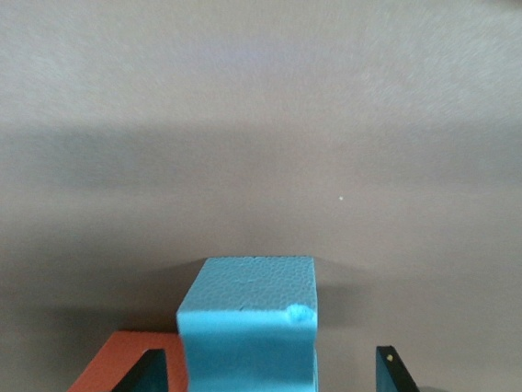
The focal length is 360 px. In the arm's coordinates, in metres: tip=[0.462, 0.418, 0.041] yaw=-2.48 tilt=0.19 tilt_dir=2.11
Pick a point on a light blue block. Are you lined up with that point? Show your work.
Light blue block: pixel (247, 340)
Going straight down, the gripper lands at: (272, 351)
Gap right in the image ≈ -0.008 m
Gap up in the image ≈ 0.021 m
Image right, in the arm's axes = (cos(yaw), sin(yaw)) = (cos(-2.48), sin(-2.48)) = (-0.789, -0.614)
Image up, in the arm's axes = (-sin(yaw), cos(yaw)) = (0.614, -0.789)
Move = gap right × image right + gap up × image up = -0.008 × (-0.789, -0.614) + 0.021 × (0.614, -0.789) = (0.019, -0.012) m
Goal = tip + move = (0.462, 0.418) + (0.019, -0.012) = (0.481, 0.406) m
Distance to move = √(0.019² + (-0.012)²) = 0.022 m
Lined up (within 0.02 m)? 0.022 ≥ 0.02, so no
